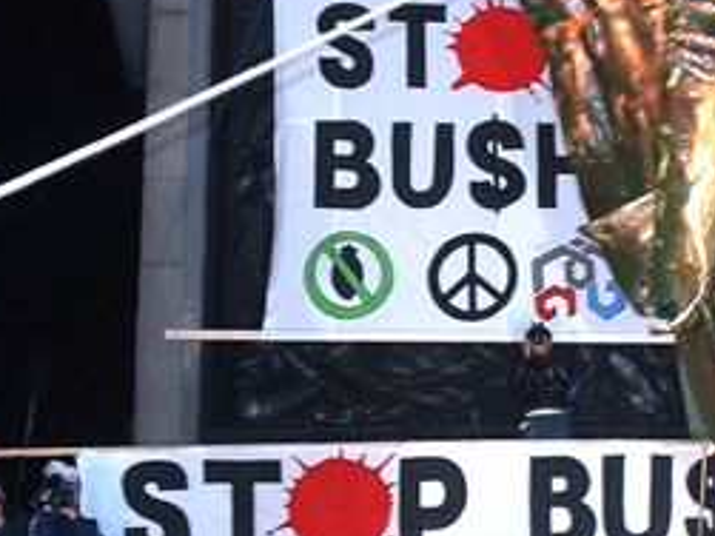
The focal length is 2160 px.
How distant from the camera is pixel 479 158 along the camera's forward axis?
41.9ft

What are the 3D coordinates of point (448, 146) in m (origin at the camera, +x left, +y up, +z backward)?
(-0.54, 0.72, -12.78)

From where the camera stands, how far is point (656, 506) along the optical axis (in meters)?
12.0

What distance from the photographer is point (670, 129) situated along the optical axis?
3998mm

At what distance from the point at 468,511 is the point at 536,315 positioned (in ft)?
4.13

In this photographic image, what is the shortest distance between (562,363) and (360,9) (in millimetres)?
2434

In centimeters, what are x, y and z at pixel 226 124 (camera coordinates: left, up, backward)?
(79, 87, -1308)

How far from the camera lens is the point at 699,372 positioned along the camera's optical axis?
4.17 meters

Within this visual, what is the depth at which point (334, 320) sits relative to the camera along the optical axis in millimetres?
12365

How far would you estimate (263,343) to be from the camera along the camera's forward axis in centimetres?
1247

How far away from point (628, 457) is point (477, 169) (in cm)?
194

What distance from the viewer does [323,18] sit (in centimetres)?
1295

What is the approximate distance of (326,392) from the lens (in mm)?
12422

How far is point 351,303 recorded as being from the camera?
40.8 ft

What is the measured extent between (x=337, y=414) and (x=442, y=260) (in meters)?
1.08

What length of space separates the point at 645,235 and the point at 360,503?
8049 millimetres

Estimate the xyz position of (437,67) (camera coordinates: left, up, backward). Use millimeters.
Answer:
(-480, 1208, -12962)

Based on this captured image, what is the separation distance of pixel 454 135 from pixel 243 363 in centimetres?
184
